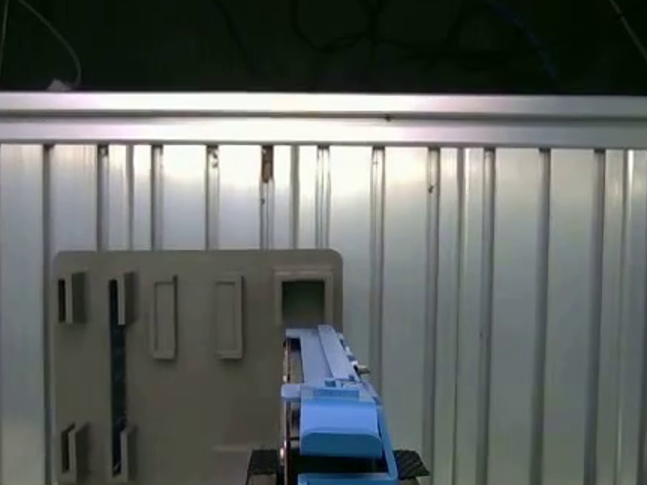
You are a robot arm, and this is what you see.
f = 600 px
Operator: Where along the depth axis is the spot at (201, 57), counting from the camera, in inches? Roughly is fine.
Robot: 49 in, roughly.
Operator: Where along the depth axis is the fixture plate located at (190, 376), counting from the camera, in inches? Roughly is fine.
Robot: 17 in, roughly.
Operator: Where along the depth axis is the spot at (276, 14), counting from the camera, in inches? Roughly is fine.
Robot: 49 in, roughly.
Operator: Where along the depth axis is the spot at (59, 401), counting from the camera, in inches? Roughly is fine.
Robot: 16 in, roughly.
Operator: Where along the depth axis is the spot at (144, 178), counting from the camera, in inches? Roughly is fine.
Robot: 17 in, roughly.
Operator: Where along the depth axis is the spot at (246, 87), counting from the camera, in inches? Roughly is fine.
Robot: 49 in, roughly.
